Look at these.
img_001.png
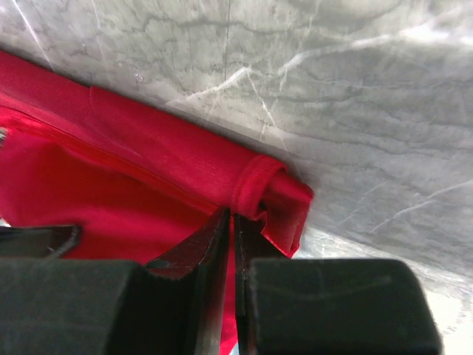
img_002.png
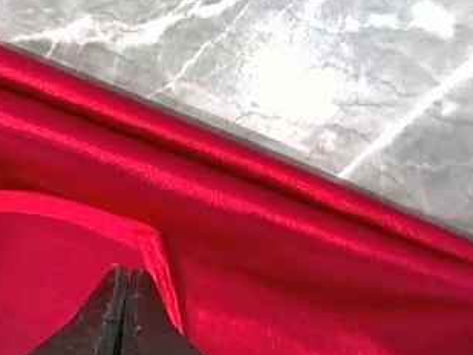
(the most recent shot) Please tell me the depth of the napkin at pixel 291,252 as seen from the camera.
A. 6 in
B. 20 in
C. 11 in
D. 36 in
A.
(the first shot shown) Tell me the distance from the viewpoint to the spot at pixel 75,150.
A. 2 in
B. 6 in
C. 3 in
B.
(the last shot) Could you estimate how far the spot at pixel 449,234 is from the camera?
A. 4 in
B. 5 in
B.
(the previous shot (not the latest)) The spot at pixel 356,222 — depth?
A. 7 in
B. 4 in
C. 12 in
B.
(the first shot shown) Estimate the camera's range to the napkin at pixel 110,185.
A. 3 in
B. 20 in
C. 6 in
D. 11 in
C.
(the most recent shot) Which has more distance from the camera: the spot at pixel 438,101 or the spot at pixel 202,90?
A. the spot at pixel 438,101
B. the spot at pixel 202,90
B.
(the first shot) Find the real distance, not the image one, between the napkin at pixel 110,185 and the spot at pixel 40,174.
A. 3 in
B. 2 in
B.
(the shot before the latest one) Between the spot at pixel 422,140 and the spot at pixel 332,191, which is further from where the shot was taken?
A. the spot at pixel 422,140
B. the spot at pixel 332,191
B.
